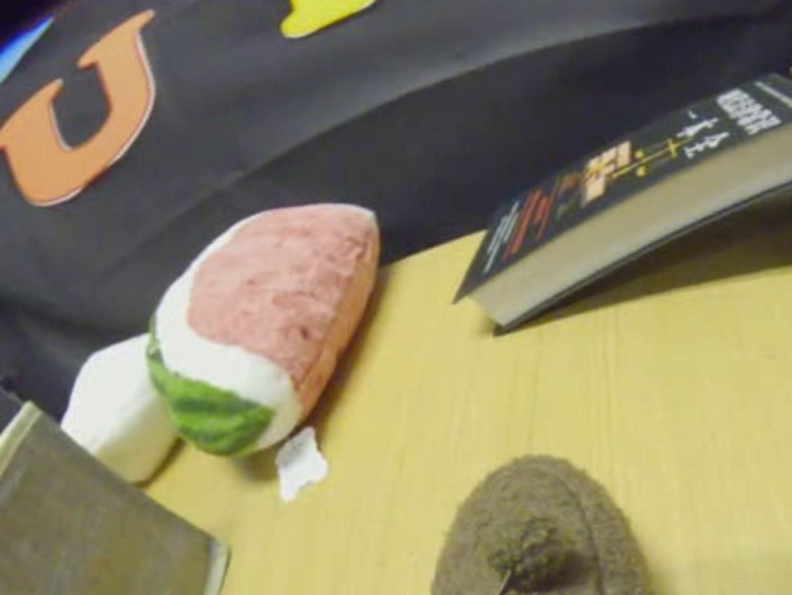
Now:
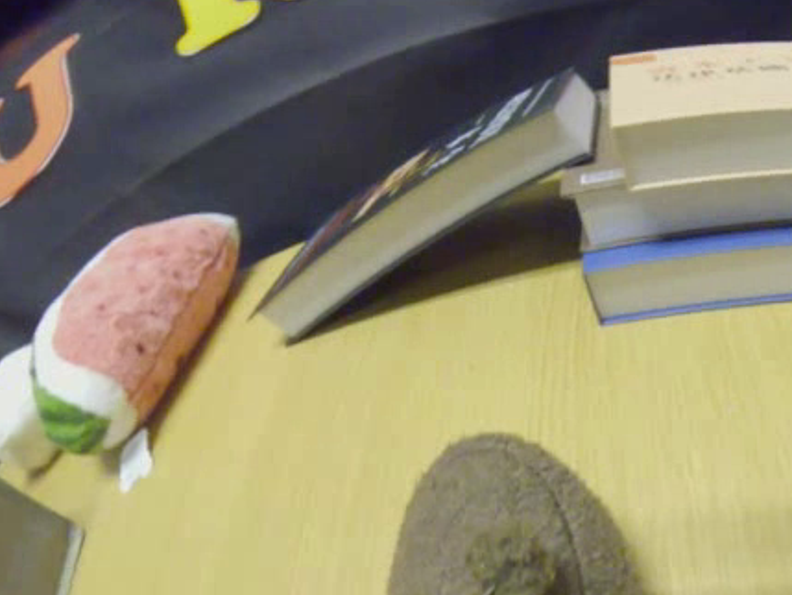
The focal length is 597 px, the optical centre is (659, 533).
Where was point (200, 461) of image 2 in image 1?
[398, 458]
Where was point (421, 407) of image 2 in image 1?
[739, 390]
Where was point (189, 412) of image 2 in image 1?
[362, 411]
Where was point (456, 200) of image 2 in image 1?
[720, 190]
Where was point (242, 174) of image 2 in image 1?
[359, 172]
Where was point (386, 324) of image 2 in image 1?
[626, 315]
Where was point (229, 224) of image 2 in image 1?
[368, 216]
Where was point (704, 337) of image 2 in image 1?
out of view
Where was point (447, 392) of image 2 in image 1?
[764, 376]
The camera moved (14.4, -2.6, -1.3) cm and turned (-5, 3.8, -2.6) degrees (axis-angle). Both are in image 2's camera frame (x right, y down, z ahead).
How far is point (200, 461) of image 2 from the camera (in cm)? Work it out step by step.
Same point in image 1: (398, 458)
Lens distortion: too large to triangulate
Depth ≈ 30.6 cm
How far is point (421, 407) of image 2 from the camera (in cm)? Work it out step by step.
Same point in image 1: (739, 390)
Lens distortion: too large to triangulate
Depth ≈ 27.8 cm
